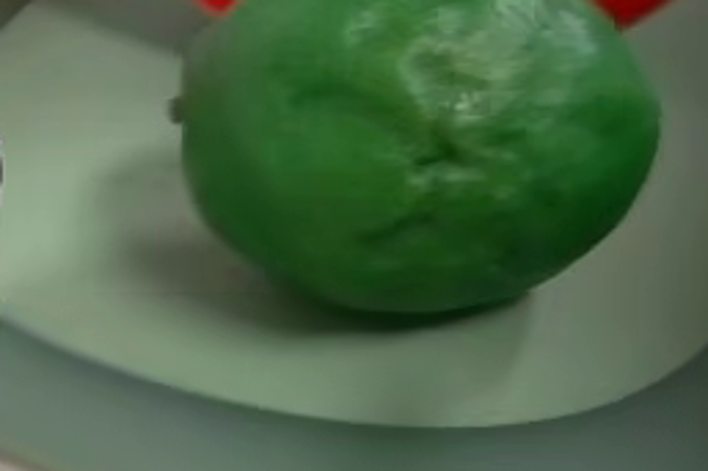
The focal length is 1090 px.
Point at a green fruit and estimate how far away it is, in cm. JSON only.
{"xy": [420, 136], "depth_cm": 14.2}
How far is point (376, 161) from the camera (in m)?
0.142
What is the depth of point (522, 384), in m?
0.157
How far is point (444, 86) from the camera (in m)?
0.143
